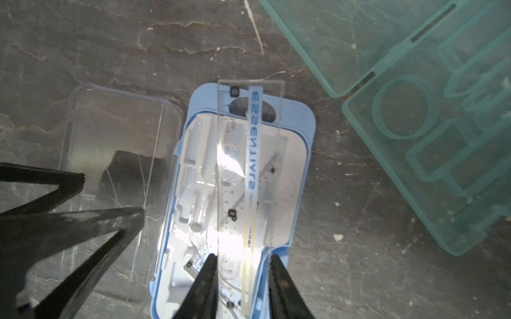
(1) Project the fingertip-to-blue ruler case at [300, 115] vector onto the approach axis: how long is it? Report lengths in cm. Round it. Spell it out.
Solution: Eight centimetres.
(2) Tell me how to nudge the arm so it's aiming right at the blue ruler case at [300, 115]. Report lengths in cm. Round it. Spell it out.
Solution: Right: four centimetres, up: five centimetres.
